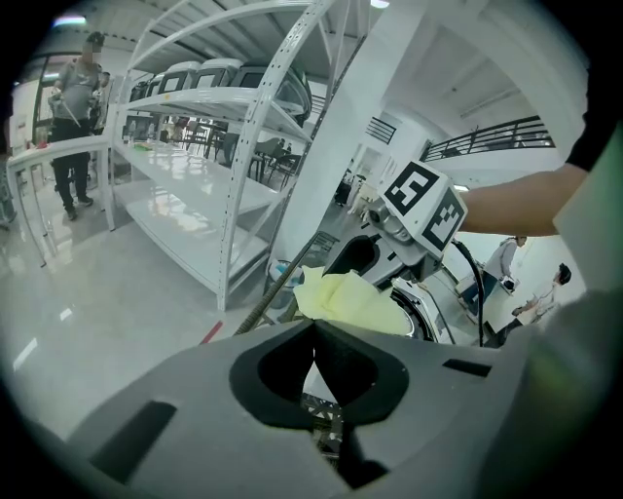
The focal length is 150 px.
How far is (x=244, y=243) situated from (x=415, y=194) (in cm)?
72.3

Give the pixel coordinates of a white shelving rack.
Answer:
[195,146]

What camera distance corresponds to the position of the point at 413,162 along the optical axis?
0.129 m

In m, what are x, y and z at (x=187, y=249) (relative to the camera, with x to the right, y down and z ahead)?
(-0.774, 0.020, 0.760)

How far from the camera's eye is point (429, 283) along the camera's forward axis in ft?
6.891

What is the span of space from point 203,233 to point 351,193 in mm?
3319

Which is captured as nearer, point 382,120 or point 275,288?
point 275,288

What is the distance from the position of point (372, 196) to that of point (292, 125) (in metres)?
2.973

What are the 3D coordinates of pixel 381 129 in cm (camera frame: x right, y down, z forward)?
(266.5, -445.5, 440.2)

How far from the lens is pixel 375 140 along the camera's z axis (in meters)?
4.517

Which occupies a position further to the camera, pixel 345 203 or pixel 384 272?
pixel 345 203

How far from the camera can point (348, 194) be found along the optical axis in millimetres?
3478

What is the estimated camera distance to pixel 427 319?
25.3 cm

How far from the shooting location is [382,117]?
419.4cm

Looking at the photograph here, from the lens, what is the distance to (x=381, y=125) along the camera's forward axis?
14.233ft

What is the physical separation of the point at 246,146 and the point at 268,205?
438 mm

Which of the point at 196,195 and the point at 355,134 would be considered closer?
the point at 196,195

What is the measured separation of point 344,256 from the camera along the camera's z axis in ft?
0.691
